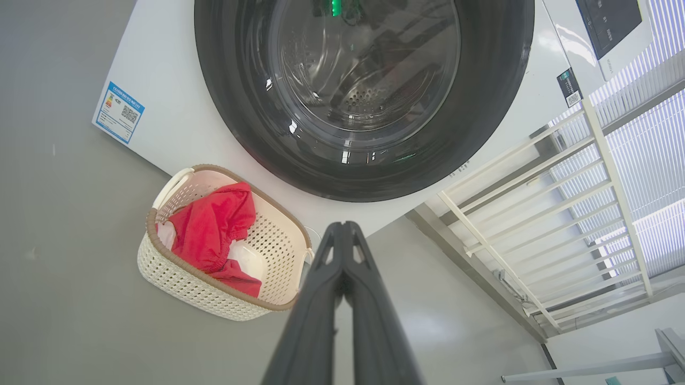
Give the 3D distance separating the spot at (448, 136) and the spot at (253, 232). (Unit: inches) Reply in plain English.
It's about 17.6 in.
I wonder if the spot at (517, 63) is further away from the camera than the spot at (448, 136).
no
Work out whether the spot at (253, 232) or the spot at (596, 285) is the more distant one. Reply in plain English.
The farther one is the spot at (596, 285).
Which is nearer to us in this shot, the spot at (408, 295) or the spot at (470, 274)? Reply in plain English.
The spot at (408, 295) is closer to the camera.
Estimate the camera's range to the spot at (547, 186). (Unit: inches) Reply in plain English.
Around 60.9 in.
